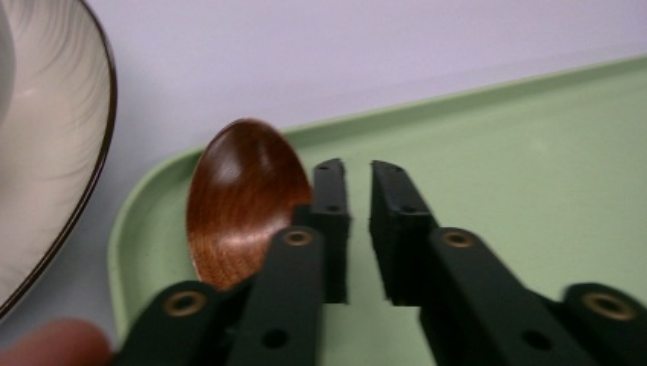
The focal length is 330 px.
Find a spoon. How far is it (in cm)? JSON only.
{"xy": [251, 186], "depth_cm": 11.4}
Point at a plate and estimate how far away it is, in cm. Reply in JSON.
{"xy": [519, 153], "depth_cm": 16.4}
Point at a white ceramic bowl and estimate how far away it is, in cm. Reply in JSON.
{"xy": [60, 119], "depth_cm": 11.5}
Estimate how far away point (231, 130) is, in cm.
11.4
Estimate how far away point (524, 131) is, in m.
0.171
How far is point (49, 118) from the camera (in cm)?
11.6
